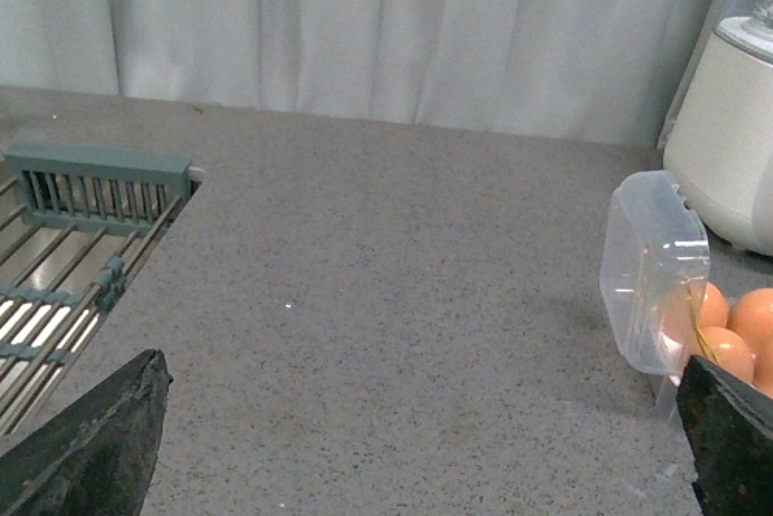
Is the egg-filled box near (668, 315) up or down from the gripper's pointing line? down
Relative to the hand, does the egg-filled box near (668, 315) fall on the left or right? right
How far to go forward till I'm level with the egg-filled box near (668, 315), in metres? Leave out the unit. 0.191
